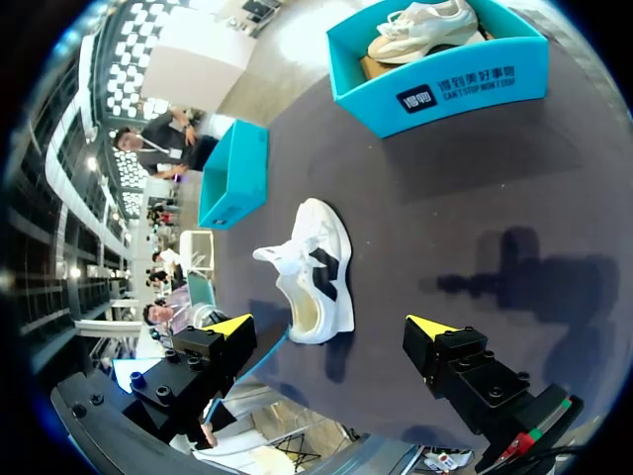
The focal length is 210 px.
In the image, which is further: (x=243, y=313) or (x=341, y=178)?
(x=243, y=313)

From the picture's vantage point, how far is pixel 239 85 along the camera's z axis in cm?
369.8

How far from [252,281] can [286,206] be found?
298 mm

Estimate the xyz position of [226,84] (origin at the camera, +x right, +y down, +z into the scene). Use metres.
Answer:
(-2.933, -4.506, 4.077)

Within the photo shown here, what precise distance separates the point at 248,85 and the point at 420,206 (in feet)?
15.67

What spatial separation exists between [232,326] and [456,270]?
11.88 inches

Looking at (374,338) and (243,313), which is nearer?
(374,338)

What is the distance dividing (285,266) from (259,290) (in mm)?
369

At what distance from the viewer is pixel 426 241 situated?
0.31 m

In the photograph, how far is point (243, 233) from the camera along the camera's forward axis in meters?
0.73

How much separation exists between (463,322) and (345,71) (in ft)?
1.62

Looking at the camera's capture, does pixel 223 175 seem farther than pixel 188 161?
No

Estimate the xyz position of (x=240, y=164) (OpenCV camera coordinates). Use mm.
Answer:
(-276, -242, 568)

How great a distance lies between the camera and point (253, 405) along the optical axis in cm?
127.3

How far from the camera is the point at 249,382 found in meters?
1.54

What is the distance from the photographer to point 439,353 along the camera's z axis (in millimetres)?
71

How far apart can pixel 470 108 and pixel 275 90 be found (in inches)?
121.79

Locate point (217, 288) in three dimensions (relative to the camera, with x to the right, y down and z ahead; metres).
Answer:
(-0.588, 0.234, 0.951)

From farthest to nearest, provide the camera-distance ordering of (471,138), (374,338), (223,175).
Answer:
(223,175), (374,338), (471,138)

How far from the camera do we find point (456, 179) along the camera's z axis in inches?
10.82

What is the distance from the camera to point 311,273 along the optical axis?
35.3 cm

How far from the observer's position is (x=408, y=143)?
1.079 ft

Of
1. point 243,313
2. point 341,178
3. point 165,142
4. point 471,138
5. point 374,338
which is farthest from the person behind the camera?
point 165,142
